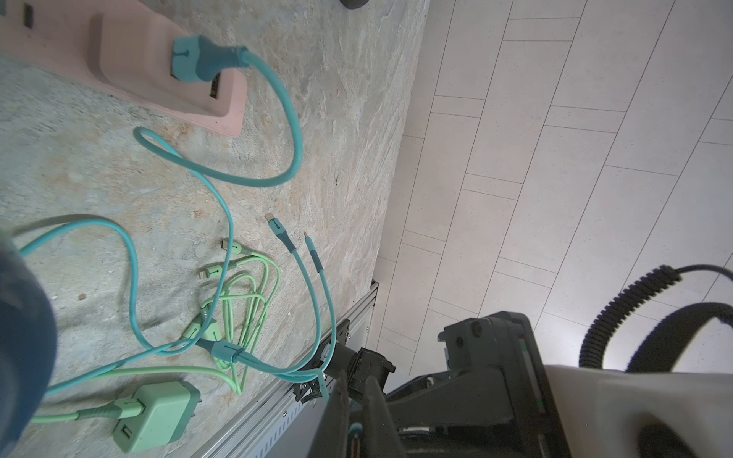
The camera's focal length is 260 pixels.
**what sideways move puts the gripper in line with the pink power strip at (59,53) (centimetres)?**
left: 12.4 cm

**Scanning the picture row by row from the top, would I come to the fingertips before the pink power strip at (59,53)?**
no

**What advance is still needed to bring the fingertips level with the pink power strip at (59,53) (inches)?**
2.6 in

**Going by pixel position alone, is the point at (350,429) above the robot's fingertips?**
no

